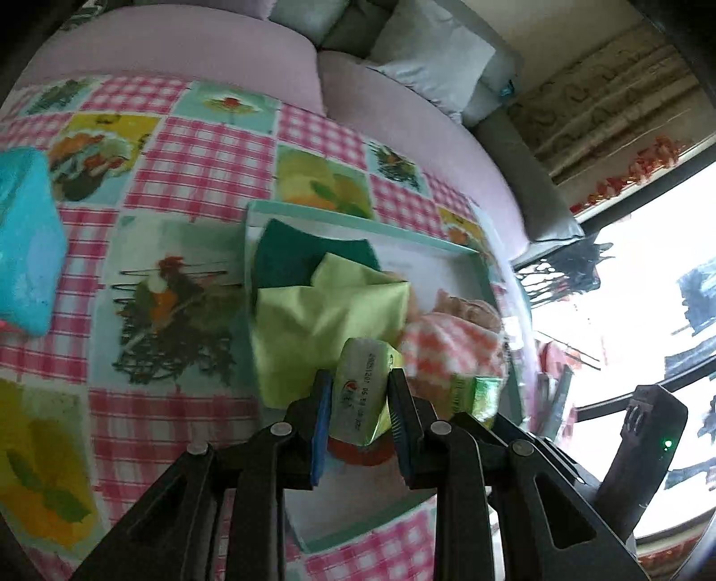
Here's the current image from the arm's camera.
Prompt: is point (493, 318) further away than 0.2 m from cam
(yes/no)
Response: Yes

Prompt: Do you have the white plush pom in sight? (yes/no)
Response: No

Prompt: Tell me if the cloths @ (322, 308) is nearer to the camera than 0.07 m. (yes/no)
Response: No

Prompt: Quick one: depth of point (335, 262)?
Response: Estimated at 0.183 m.

